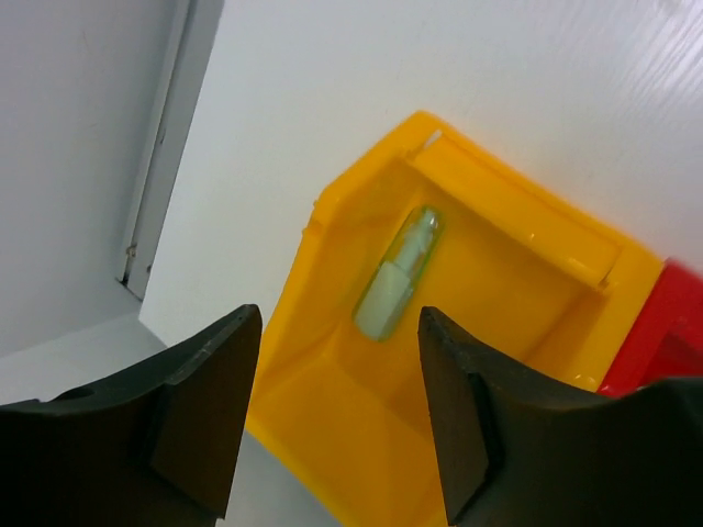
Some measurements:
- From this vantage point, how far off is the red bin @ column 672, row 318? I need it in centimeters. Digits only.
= 15.1
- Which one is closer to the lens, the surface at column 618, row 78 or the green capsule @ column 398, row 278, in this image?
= surface at column 618, row 78
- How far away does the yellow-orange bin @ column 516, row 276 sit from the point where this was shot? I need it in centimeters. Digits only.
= 21.7
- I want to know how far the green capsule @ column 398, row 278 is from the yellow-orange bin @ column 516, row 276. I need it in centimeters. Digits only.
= 6.1
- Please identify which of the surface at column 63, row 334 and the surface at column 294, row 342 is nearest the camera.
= surface at column 294, row 342
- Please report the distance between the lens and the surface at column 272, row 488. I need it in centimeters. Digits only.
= 39.5
